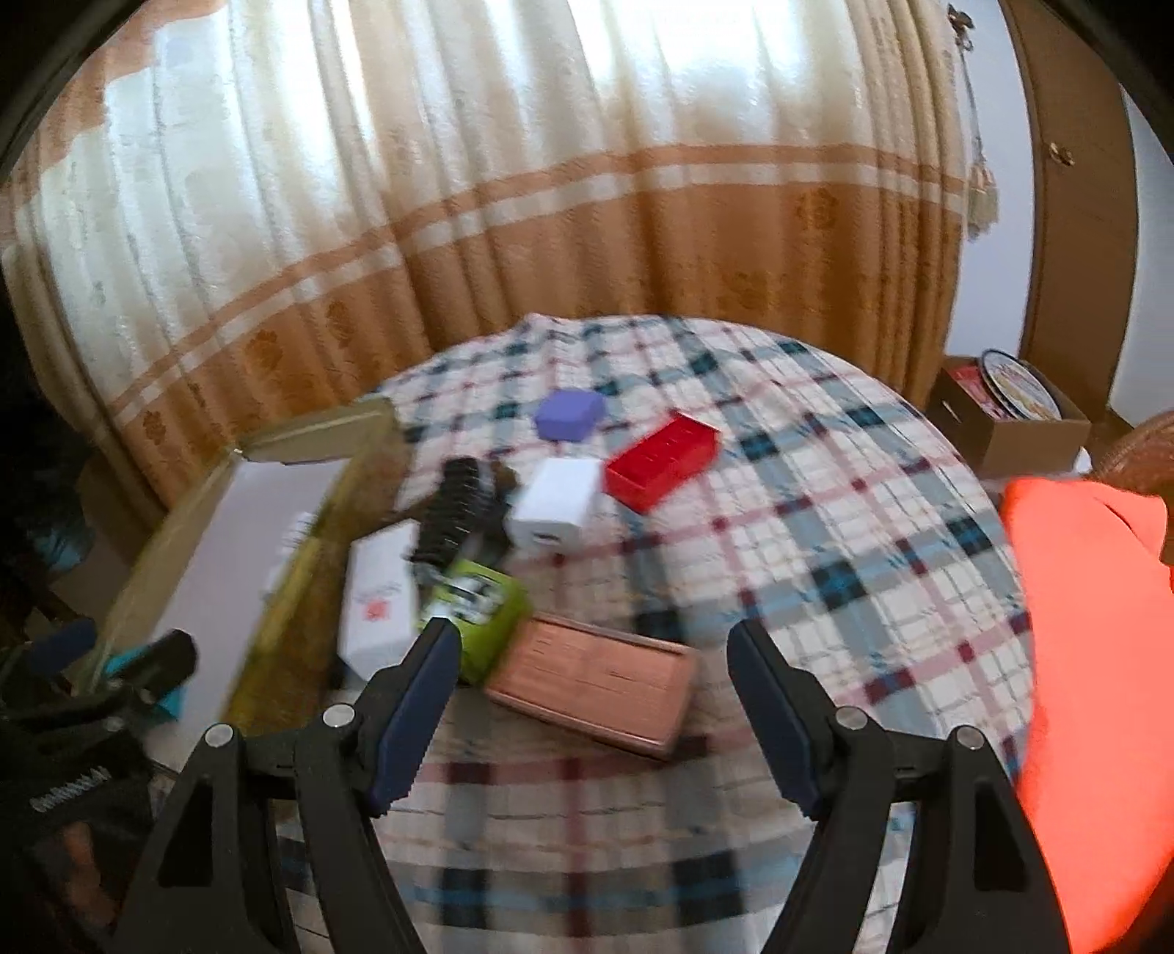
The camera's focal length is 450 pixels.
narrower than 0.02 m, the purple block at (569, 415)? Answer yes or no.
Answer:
No
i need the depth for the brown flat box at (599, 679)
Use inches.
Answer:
It's about 6.1 in away.
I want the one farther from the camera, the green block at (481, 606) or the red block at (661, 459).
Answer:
The red block is farther.
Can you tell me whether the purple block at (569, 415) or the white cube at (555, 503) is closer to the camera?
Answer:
Should be the white cube.
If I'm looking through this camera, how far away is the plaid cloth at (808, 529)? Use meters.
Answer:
Maybe 0.201 m.
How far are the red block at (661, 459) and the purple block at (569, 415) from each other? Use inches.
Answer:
About 3.3 in apart.
